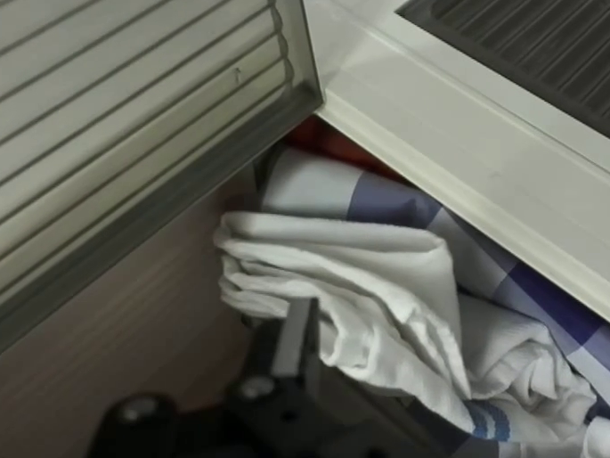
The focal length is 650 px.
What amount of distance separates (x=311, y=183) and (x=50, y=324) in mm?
144

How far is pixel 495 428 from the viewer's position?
268 millimetres

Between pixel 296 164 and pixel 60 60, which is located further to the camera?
pixel 296 164

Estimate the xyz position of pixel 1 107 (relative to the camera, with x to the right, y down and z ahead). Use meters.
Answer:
(-0.089, -0.036, 0.205)

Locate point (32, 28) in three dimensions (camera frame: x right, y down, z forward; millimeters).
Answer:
(-78, -58, 201)

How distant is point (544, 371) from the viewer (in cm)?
28.5

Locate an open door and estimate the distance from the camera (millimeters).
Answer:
(61, 120), 221 millimeters

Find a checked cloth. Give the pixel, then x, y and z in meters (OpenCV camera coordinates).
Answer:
(551, 304), at (0.105, 0.032, 0.269)

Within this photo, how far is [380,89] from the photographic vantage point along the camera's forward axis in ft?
0.946

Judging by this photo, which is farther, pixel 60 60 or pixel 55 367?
pixel 55 367

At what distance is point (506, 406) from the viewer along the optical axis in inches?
10.94

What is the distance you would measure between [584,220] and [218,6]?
15.7 cm

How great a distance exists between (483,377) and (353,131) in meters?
0.122

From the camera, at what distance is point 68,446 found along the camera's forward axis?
398mm

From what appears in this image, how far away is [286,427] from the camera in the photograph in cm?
10.5

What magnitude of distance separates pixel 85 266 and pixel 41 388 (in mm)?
137

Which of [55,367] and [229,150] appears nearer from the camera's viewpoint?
[229,150]

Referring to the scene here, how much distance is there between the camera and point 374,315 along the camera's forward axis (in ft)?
0.818

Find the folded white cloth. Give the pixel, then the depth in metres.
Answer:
[354,281], 0.254 metres

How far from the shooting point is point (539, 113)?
273 mm
